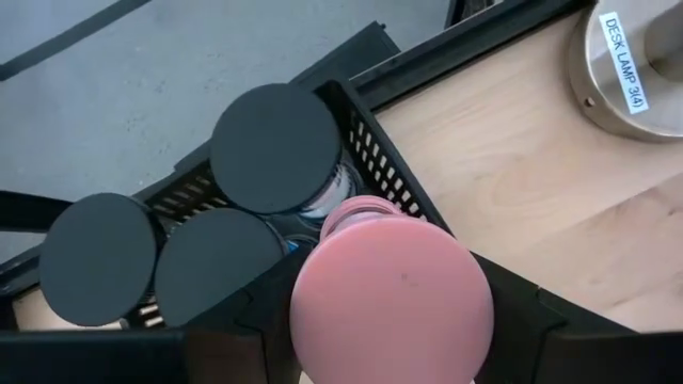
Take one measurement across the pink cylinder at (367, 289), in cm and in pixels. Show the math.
Physical size ≈ 4.3 cm
Edge pixels: (292, 289), (489, 289)
Size in pixels = 489 − 292 = 197 px
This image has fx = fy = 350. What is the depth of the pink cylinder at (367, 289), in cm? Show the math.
Depth = focal length × physical size ÷ size in pixels = 350 × 4.3 ÷ 197 = 7.6 cm
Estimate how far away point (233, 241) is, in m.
0.115
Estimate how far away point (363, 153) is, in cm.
18.8
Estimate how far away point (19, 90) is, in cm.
130.9
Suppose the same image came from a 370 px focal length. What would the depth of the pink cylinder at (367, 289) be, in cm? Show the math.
Depth = focal length × physical size ÷ size in pixels = 370 × 4.3 ÷ 197 = 8.1 cm
